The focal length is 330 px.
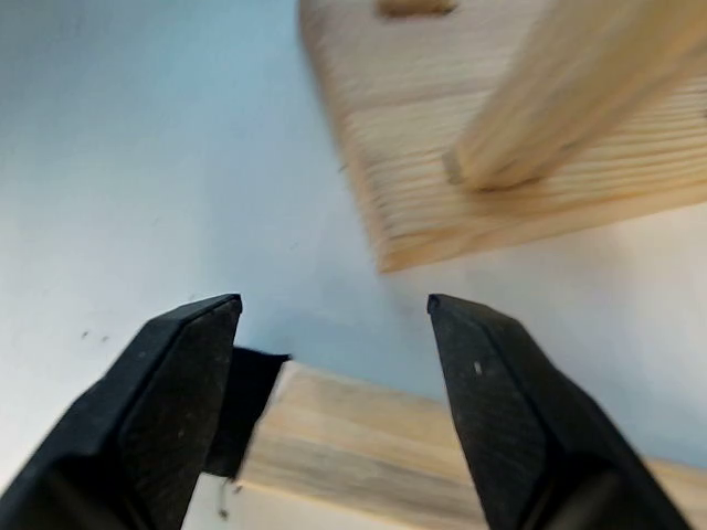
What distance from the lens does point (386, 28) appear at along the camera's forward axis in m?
0.15

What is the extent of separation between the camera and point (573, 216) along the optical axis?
13.4 centimetres

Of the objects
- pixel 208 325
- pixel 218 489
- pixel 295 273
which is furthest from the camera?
pixel 295 273

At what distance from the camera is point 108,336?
11.3 cm

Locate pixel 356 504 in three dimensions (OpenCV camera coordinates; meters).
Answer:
(0.003, 0.059, 0.091)

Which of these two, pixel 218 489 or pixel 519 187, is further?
pixel 519 187

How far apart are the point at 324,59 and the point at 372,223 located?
74 mm

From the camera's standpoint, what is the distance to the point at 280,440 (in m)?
0.09

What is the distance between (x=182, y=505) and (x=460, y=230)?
0.366 feet

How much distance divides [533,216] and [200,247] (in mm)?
125

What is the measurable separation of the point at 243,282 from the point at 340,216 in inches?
1.85

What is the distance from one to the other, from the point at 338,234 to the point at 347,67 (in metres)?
0.07

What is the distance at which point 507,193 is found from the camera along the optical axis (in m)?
0.13

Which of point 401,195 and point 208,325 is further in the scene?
point 401,195

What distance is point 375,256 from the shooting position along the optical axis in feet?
0.44

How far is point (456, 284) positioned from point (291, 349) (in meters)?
0.07

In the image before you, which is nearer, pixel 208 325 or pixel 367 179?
pixel 208 325

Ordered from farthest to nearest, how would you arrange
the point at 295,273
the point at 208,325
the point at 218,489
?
the point at 295,273, the point at 218,489, the point at 208,325

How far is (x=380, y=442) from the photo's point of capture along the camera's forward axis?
3.82 inches

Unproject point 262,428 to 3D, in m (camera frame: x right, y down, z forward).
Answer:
(-0.023, 0.041, 0.094)

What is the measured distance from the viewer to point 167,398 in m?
0.06

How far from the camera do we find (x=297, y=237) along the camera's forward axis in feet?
0.44

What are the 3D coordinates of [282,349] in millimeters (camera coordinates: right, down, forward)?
(-22, 23, 117)
